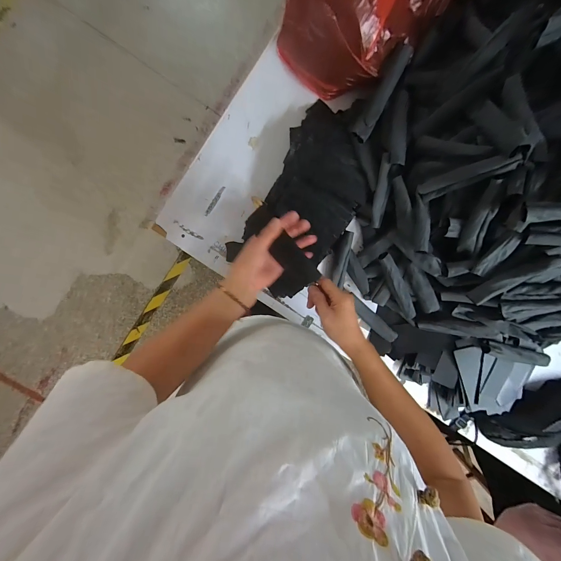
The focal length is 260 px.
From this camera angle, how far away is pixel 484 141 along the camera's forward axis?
0.449 metres

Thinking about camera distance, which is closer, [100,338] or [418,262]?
[418,262]

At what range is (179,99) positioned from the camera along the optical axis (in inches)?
53.58

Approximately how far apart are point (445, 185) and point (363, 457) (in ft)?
1.601

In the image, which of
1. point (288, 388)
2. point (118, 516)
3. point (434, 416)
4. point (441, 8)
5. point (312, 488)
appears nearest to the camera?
point (118, 516)

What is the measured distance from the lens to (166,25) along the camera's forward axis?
1309 millimetres

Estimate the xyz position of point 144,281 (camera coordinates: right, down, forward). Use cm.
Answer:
(-71.2, 0.3, 138.1)

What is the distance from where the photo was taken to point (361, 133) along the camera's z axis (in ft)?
1.775

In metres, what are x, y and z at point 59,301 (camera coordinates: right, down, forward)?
(-1.165, 0.111, 1.384)

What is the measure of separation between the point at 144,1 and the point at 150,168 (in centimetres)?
75.9

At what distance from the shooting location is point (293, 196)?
56.4 centimetres

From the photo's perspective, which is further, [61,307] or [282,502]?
[61,307]

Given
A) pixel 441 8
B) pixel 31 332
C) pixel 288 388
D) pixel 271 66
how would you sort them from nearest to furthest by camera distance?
pixel 288 388, pixel 441 8, pixel 271 66, pixel 31 332

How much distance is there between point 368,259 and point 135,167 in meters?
1.435

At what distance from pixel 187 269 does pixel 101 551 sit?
4.330 ft

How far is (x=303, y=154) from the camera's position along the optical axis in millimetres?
546

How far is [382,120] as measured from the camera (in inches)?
21.12

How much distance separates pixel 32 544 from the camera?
14.2cm

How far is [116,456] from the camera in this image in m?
0.192

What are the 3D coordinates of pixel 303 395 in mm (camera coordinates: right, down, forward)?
(22, 109, 248)

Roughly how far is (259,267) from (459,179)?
393 mm

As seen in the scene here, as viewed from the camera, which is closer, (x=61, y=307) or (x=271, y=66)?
(x=271, y=66)

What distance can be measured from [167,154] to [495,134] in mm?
1503
